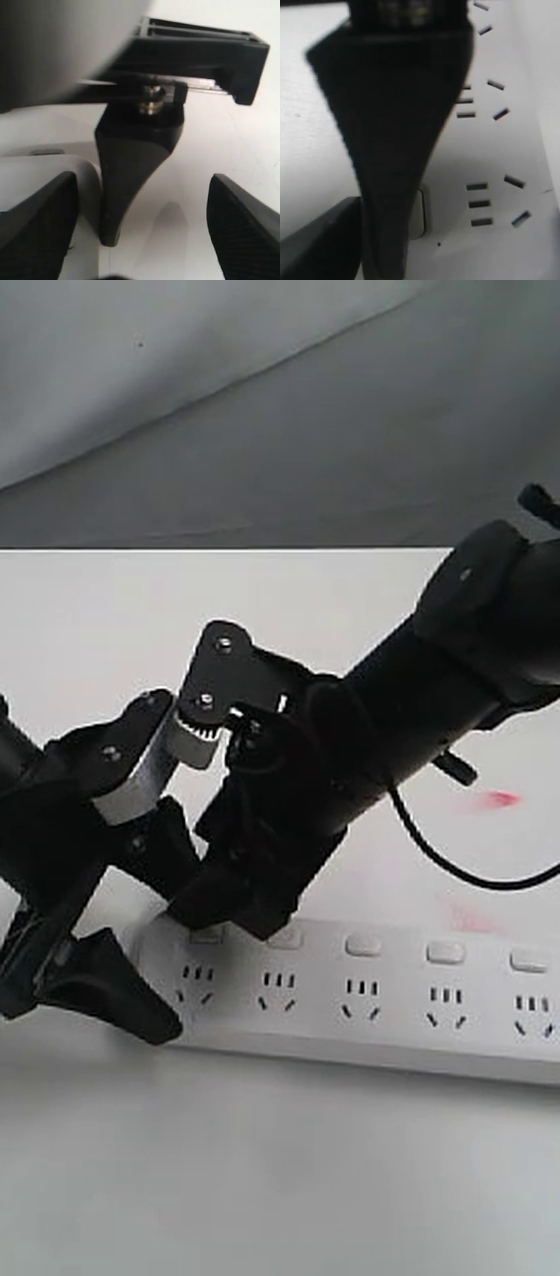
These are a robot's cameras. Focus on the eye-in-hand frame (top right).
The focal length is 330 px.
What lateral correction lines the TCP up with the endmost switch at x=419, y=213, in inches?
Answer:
Left 0.6in.
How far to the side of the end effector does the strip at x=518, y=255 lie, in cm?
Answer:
Right 1.7cm.
